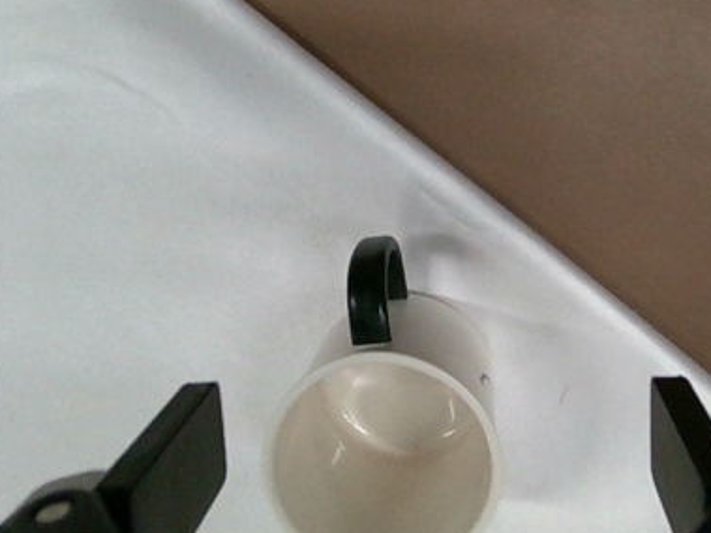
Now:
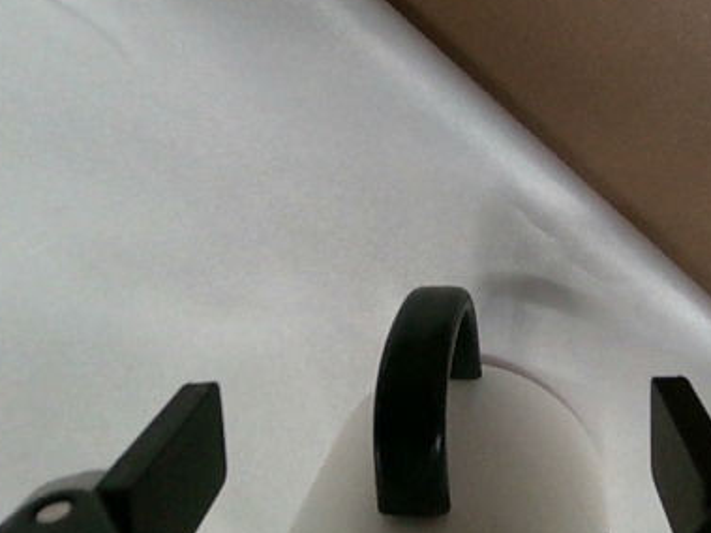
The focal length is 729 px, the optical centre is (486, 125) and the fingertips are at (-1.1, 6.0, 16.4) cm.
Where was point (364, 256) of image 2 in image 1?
[326, 227]
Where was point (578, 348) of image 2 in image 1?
[467, 278]
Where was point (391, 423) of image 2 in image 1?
[357, 289]
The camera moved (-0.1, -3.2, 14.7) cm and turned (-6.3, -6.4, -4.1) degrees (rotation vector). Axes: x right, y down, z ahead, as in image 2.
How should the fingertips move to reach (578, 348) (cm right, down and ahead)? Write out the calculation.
Same point in image 1: (467, 278)
Lens distortion: small
Without the rotation = (467, 278) rotated by (6.3, 6.4, 4.1) degrees = (540, 197)
Shift in y = 197 − 348 = -151 px
Pixels from centre = 197 − 125 = 72 px
Depth = (focal length × move down − pixels from centre × move ahead) / shift = (729 × (-3.2) − 72 × 14.7) / (-151) = (-2332.8 − 1058.4) / (-151) = -3391.2 / (-151) = 22.5 cm
Right of the camera = (x − centre x) × depth / focal length = (578 − 486) × 22.5 / 729 = 2.8 cm
Down from the camera = (y − centre y) × depth / focal length = (348 − 125) × 22.5 / 729 = 6.9 cm
From the fingertips = (right, down, depth) − fingertips = (2.8, 6.9, 22.5) − (-1.1, 6.0, 16.4) = (3.9, 0.9, 6.1) cm
Between the fingers? no
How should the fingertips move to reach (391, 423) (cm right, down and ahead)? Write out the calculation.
Same point in image 1: (357, 289)
Lens distortion: small
Without the rotation = (357, 289) rotated by (6.3, 6.4, 4.1) degrees = (433, 198)
Shift in y = 198 − 423 = -225 px
Pixels from centre = 198 − 125 = 73 px
Depth = (focal length × move down − pixels from centre × move ahead) / shift = (729 × (-3.2) − 73 × 14.7) / (-225) = (-2332.8 − 1073.1) / (-225) = -3405.9 / (-225) = 15.1 cm
Right of the camera = (x − centre x) × depth / focal length = (391 − 486) × 15.1 / 729 = -2.0 cm
Down from the camera = (y − centre y) × depth / focal length = (423 − 125) × 15.1 / 729 = 6.2 cm
From the fingertips = (right, down, depth) − fingertips = (-2.0, 6.2, 15.1) − (-1.1, 6.0, 16.4) = (-0.9, 0.2, -1.3) cm
Between the fingers? yes
